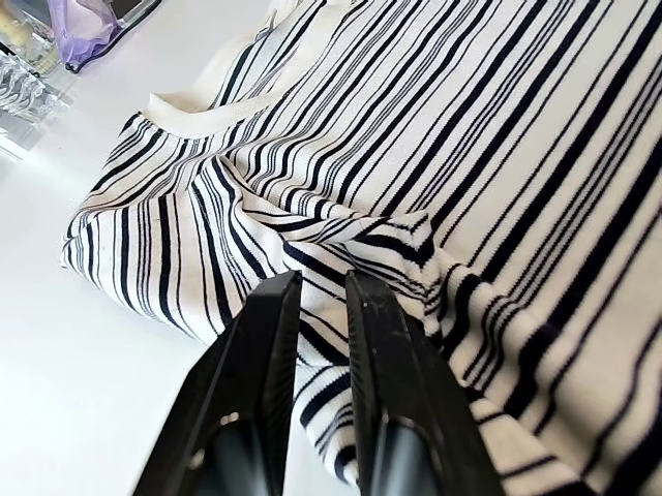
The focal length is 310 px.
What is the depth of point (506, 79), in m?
0.121
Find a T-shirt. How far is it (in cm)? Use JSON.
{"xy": [460, 152], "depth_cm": 11.5}
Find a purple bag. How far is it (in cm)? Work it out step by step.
Position in the image: (86, 25)
Endpoints: (55, 34), (117, 23)
Size in the image = √((117 − 55)² + (34 − 23)²) = 63 px
Real size ≈ 10.6 cm
Depth = focal length × real size / size in the image = 310 × 10.6 / 63 = 52.2 cm
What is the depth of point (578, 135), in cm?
9.5
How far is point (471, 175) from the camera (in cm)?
10.9
